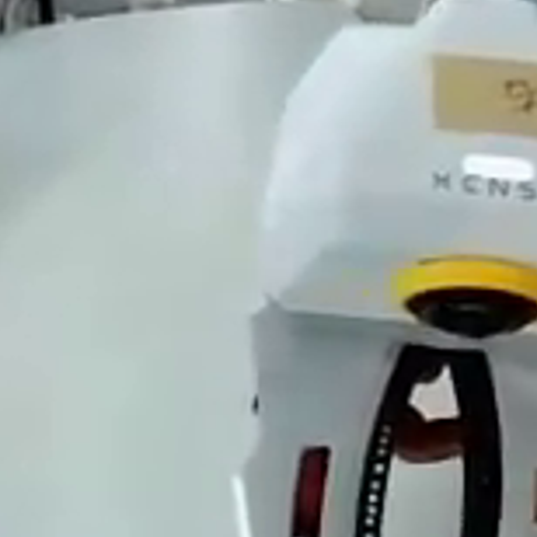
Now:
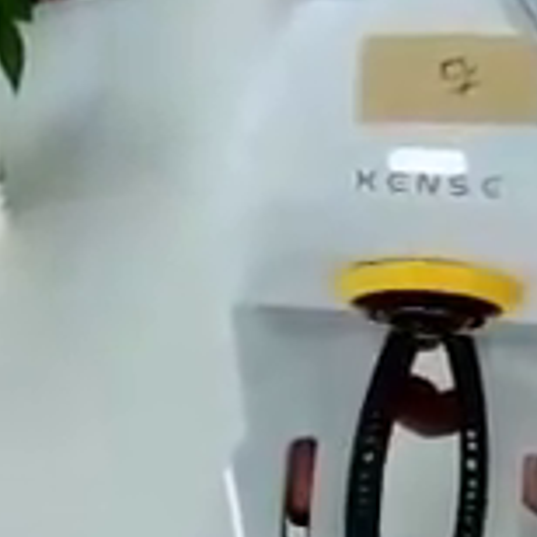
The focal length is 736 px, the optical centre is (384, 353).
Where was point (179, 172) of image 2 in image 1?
[24, 208]
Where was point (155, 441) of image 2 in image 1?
out of view
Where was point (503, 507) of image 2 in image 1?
moved
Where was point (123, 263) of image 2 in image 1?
out of view
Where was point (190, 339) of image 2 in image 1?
out of view
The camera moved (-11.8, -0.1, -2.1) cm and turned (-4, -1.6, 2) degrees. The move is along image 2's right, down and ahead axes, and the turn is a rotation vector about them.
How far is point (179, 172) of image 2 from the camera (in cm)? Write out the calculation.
In image 1: (24, 208)
Lens distortion: too large to triangulate
Depth ≈ 55.8 cm
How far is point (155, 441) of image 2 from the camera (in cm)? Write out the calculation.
In image 1: out of view, so can't triangulate
Depth ≈ 32.7 cm
